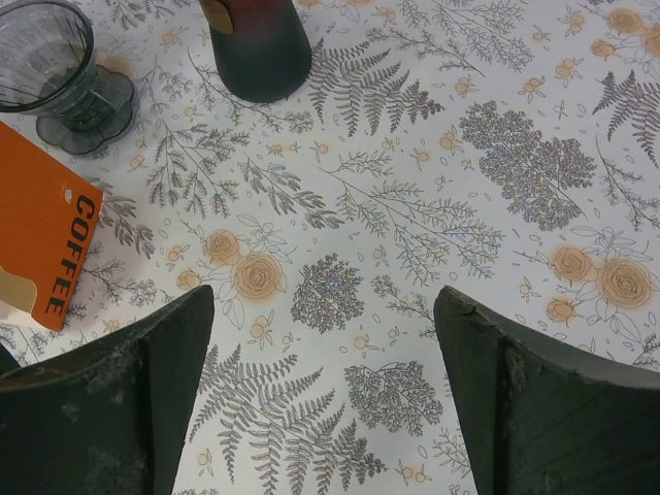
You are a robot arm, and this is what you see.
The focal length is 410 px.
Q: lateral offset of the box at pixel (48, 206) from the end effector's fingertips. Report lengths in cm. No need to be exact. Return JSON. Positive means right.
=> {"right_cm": -20}
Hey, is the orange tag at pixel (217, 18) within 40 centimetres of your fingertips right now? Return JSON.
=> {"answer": true}
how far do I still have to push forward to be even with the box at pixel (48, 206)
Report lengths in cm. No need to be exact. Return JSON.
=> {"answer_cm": 13}
